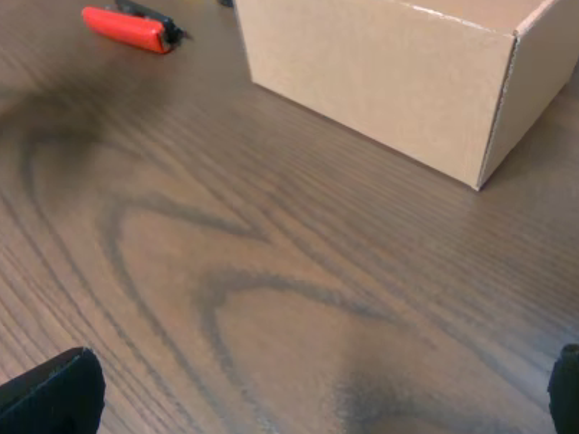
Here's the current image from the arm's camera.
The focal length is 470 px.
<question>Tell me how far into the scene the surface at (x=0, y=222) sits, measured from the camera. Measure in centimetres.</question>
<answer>It's 30.8 centimetres away.</answer>
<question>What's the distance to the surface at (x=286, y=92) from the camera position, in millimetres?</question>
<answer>About 337 millimetres from the camera.</answer>
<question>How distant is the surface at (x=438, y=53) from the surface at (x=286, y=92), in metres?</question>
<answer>Roughly 0.138 metres.</answer>
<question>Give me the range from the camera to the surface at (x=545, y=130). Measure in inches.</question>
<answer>It's roughly 11.5 inches from the lens.</answer>
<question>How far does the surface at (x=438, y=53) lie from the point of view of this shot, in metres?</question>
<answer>0.221 metres from the camera.</answer>
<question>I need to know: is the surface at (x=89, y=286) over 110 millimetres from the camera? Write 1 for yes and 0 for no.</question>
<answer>1</answer>
